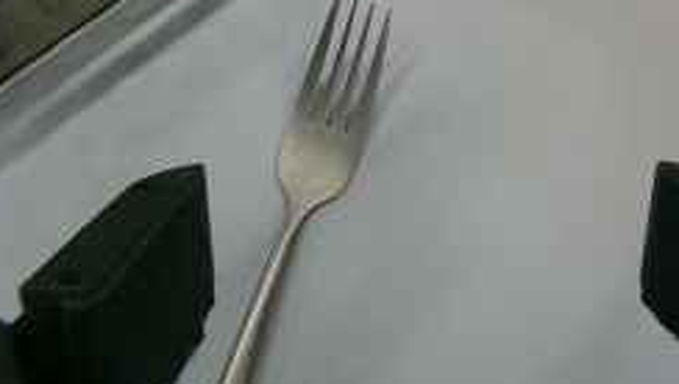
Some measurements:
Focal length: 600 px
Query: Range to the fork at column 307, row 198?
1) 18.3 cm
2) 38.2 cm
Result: 1)
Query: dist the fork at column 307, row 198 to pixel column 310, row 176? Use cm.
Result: 0.7 cm
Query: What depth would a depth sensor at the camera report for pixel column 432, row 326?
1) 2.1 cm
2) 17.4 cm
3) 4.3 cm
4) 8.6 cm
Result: 2)
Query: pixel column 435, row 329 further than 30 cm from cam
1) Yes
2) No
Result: 2)
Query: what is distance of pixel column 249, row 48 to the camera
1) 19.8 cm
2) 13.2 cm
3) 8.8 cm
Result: 1)
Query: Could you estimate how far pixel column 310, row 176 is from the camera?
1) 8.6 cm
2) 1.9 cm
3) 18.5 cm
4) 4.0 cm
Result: 3)
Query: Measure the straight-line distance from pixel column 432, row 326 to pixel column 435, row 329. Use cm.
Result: 0.1 cm
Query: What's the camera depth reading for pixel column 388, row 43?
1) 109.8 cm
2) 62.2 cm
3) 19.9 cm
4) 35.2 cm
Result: 3)
